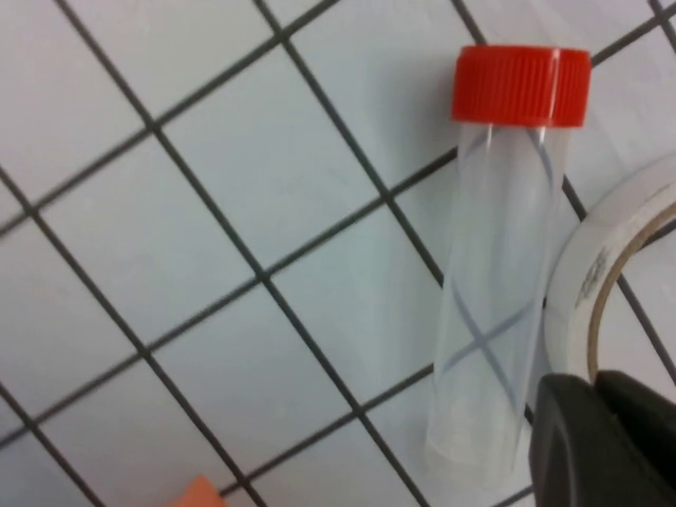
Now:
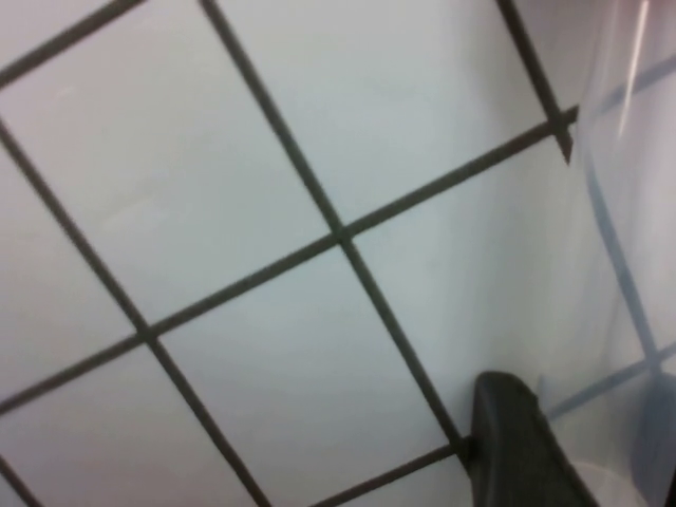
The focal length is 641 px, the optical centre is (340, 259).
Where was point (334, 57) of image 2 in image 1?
[245, 167]
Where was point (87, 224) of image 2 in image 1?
[101, 283]
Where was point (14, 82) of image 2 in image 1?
[51, 199]
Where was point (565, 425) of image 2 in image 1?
[425, 391]
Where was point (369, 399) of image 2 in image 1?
[295, 385]
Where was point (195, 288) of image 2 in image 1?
[173, 319]
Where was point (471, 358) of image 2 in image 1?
[358, 351]
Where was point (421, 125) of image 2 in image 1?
[304, 203]
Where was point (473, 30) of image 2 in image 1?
[327, 144]
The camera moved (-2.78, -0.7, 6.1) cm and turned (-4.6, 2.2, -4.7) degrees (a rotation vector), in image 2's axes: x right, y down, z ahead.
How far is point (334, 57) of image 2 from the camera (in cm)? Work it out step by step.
Match in image 1: (245, 167)
Lens distortion: small
With the camera's turn undone = (245, 167) rotated by (4.6, -2.2, 4.7) degrees = (228, 104)
Shift in x = 228 - 334 = -106 px
Pixels from centre = 228 - 340 = -112 px
Depth = (focal length * move right - pixels from centre * move ahead) / shift = (641 * (-2.78) - (-112) * 6.1) / (-106) = (-1781.98 - (-683.2)) / (-106) = -1098.78 / (-106) = 10.4 cm
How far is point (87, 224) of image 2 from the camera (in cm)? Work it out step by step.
Match in image 1: (101, 283)
Lens distortion: small
With the camera's turn undone = (101, 283) rotated by (4.6, -2.2, 4.7) degrees = (73, 211)
Shift in x = 73 - 87 = -14 px
Pixels from centre = 73 - 340 = -267 px
Depth = (focal length * move right - pixels from centre * move ahead) / shift = (641 * (-2.78) - (-267) * 6.1) / (-14) = (-1781.98 - (-1628.7)) / (-14) = -153.28 / (-14) = 10.9 cm
